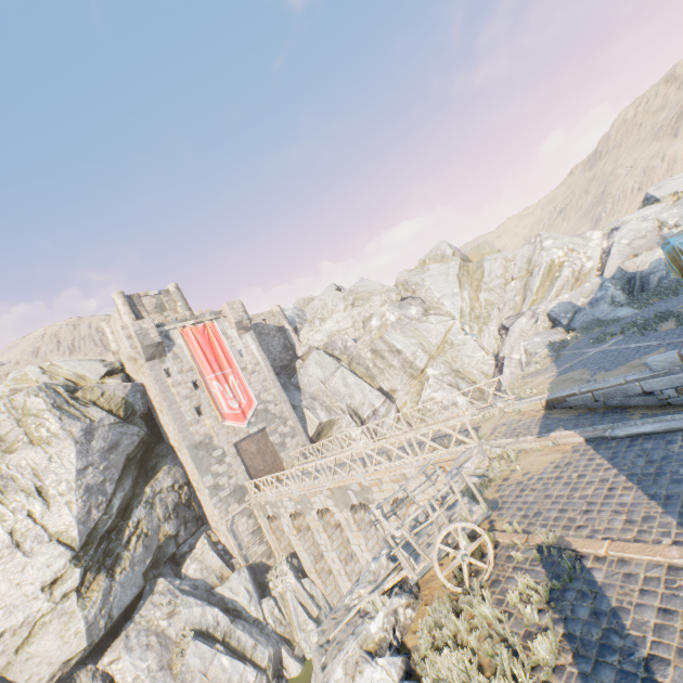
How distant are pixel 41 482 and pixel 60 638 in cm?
727

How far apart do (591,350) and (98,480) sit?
27.1 metres

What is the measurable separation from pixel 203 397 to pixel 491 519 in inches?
864

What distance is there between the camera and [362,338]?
3610 cm

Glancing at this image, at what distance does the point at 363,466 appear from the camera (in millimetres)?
17646

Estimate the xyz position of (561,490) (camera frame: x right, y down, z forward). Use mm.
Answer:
(4995, 3393, 7915)

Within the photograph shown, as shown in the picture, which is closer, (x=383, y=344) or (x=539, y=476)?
(x=539, y=476)

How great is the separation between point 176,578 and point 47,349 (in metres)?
81.7

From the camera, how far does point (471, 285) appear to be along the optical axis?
34272 millimetres

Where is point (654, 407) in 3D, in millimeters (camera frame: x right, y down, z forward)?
(9779, 2054, 10878)

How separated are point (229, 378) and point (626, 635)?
84.9ft

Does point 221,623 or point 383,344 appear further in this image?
point 383,344

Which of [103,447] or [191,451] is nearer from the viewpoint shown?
[103,447]

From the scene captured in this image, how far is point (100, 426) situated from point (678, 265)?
98.2ft

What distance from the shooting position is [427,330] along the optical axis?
32.9 metres

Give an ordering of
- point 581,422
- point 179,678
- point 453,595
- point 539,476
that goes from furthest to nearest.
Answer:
point 179,678 → point 581,422 → point 539,476 → point 453,595

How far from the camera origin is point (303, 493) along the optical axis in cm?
1978

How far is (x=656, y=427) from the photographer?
319 inches

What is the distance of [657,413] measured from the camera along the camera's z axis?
10.5 m

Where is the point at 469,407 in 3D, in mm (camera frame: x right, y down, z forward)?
(10768, 5504, 29110)

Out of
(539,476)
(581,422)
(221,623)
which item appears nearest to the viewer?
(539,476)

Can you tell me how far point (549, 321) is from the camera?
25666mm

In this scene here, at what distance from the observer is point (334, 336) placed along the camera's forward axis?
121ft
